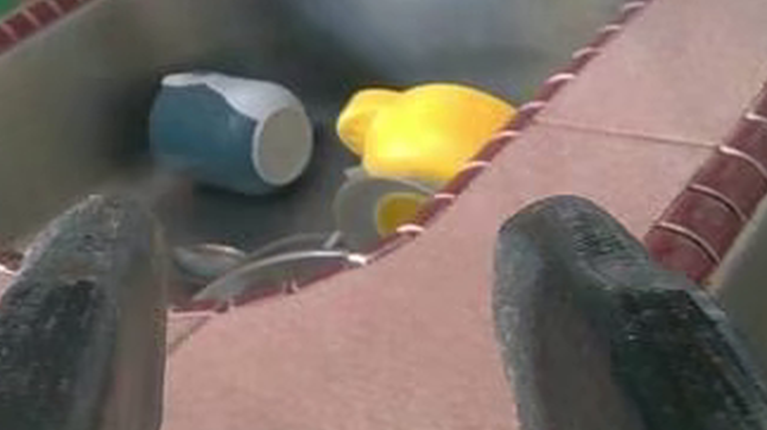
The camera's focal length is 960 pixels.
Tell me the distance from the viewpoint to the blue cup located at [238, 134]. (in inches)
24.4 inches.
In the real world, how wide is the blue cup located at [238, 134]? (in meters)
0.071 meters.
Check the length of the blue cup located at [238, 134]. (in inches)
4.5 inches.
